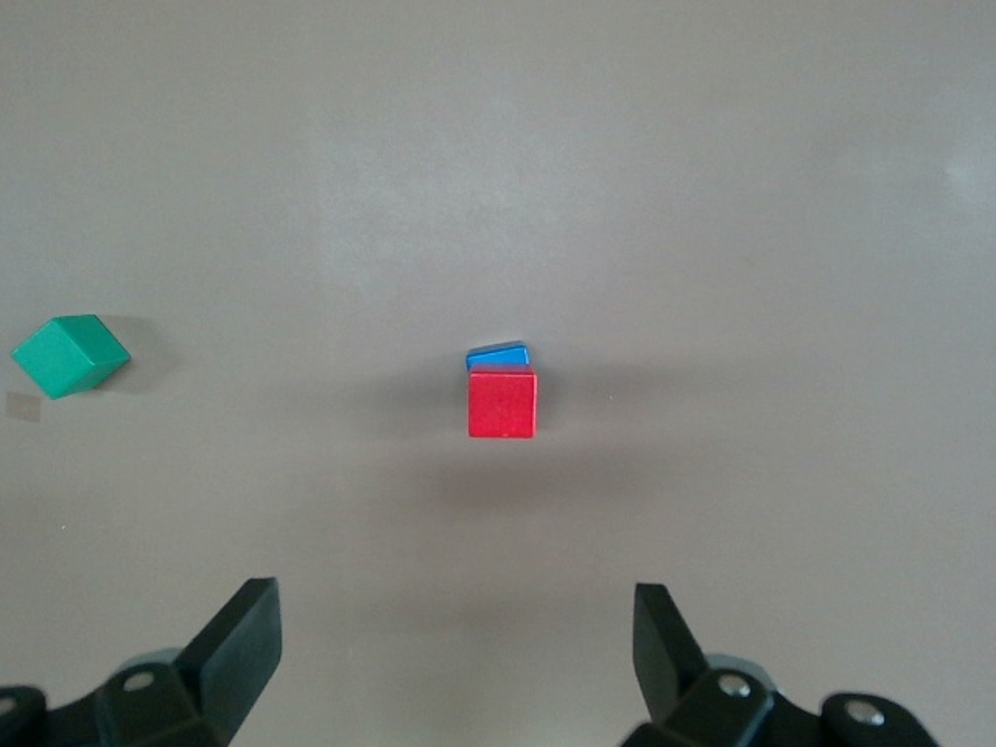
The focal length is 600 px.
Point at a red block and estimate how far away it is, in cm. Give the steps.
Location: (503, 389)
Edges: (502, 366), (502, 438)
Size in pixels = 438 - 366 = 72 px
True size ≈ 5.3 cm
Depth = focal length · true size / size in pixels = 600 · 5.3 / 72 = 44.2 cm
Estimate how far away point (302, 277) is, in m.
0.520
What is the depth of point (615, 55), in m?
0.495
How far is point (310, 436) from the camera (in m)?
0.543
